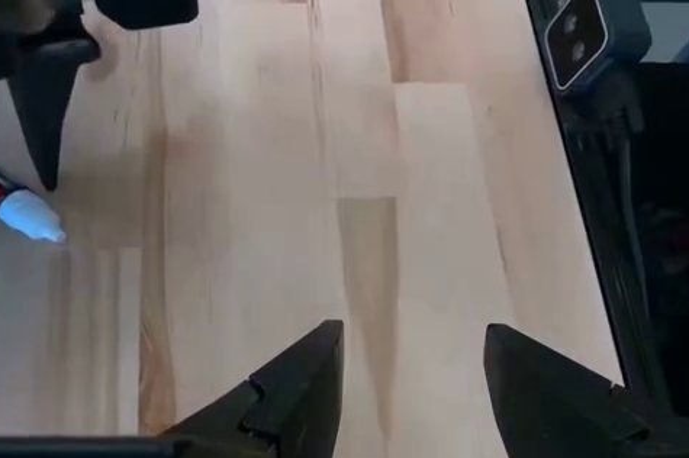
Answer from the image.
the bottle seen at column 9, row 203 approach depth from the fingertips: 11 cm
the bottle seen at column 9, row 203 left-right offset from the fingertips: left by 18 cm
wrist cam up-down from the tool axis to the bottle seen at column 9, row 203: up by 1 cm
